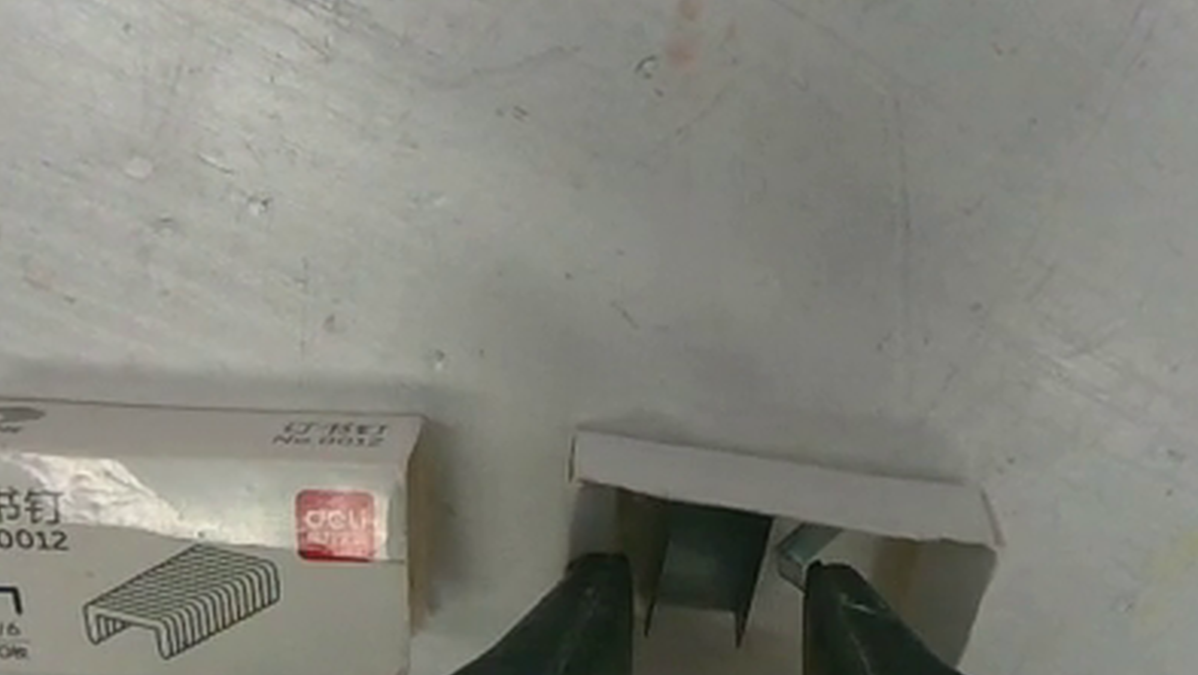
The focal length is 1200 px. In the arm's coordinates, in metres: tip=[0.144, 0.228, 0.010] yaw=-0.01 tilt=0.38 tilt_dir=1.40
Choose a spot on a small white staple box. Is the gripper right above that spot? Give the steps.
Small white staple box: pixel (141, 542)
Going straight down, the gripper lands at: (713, 559)
Gap right in the image ≈ -0.064 m
Gap up in the image ≈ 0.013 m
Image right, in the arm's axes = (cos(yaw), sin(yaw)) = (cos(-0.01), sin(-0.01)) = (1.000, -0.010)
Image up, in the arm's axes = (-sin(yaw), cos(yaw)) = (0.010, 1.000)
Move = gap right × image right + gap up × image up = -0.064 × (1.000, -0.010) + 0.013 × (0.010, 1.000) = (-0.064, 0.014) m
Target = tip + move = (0.144, 0.228) + (-0.064, 0.014) = (0.080, 0.242) m
Distance to move = √((-0.064)² + 0.014²) = 0.066 m
Lined up (within 0.02 m)? 0.066 ≥ 0.02, so no
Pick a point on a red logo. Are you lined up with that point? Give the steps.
Red logo: pixel (335, 518)
Going straight down, the gripper lands at: (713, 559)
Gap right in the image ≈ -0.043 m
Gap up in the image ≈ 0.016 m
Image right, in the arm's axes = (cos(yaw), sin(yaw)) = (cos(-0.01), sin(-0.01)) = (1.000, -0.010)
Image up, in the arm's axes = (-sin(yaw), cos(yaw)) = (0.010, 1.000)
Move = gap right × image right + gap up × image up = -0.043 × (1.000, -0.010) + 0.016 × (0.010, 1.000) = (-0.043, 0.016) m
Target = tip + move = (0.144, 0.228) + (-0.043, 0.016) = (0.101, 0.244) m
Distance to move = √((-0.043)² + 0.016²) = 0.046 m
Lined up (within 0.02 m)? 0.046 ≥ 0.02, so no
